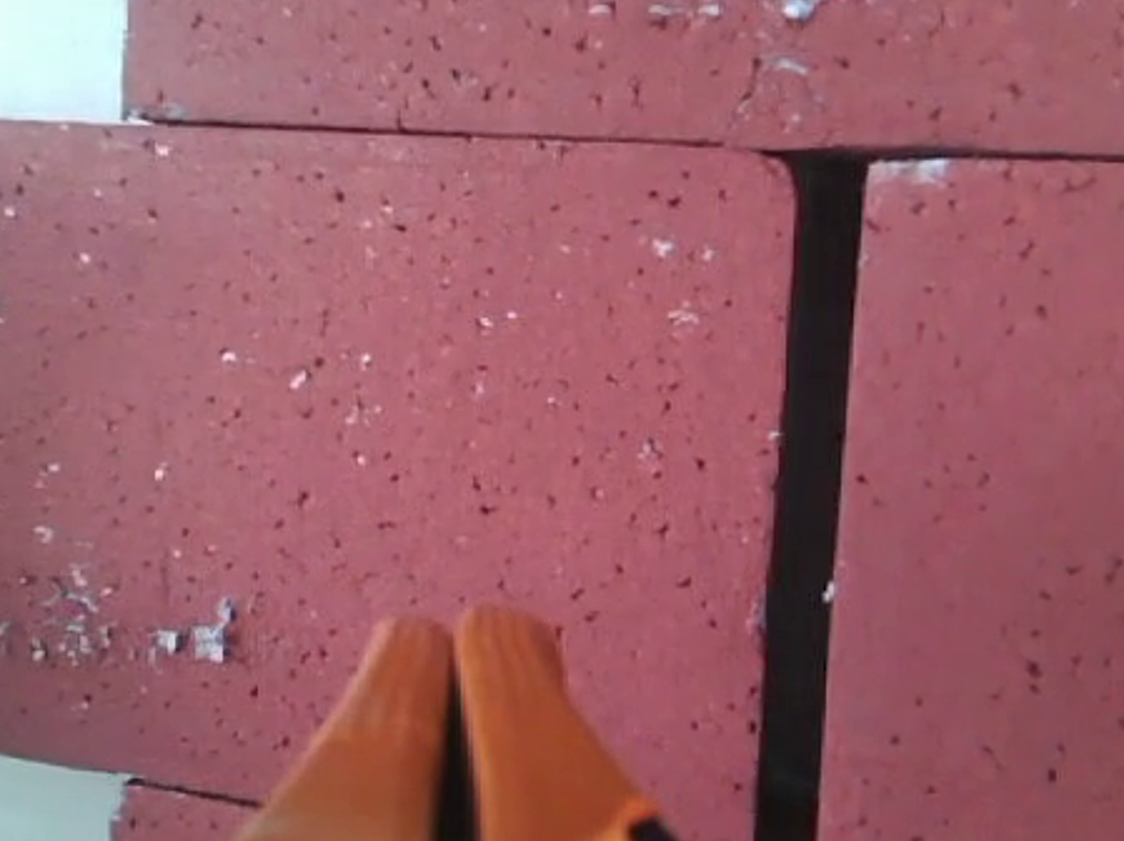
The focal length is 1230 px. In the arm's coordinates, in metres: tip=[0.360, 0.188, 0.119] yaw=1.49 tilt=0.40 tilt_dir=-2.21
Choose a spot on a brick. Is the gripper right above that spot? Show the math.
Brick: pixel (1050, 719)
Where the gripper would land: (629, 502)
Gap right in the image ~ 0.064 m
Gap up in the image ~ -0.026 m
Image right, in the arm's axes = (cos(yaw), sin(yaw)) = (cos(1.49), sin(1.49)) = (0.081, 0.997)
Image up, in the arm's axes = (-sin(yaw), cos(yaw)) = (-0.997, 0.081)
Move = gap right * image right + gap up * image up = 0.064 * (0.081, 0.997) + (-0.026) * (-0.997, 0.081) = (0.031, 0.062) m
Target = tip + move = (0.360, 0.188) + (0.031, 0.062) = (0.391, 0.250) m
Distance to move = sqrt(0.031**2 + 0.062**2) = 0.069 m
Lined up (within 0.02 m)? 0.069 >= 0.02, so no
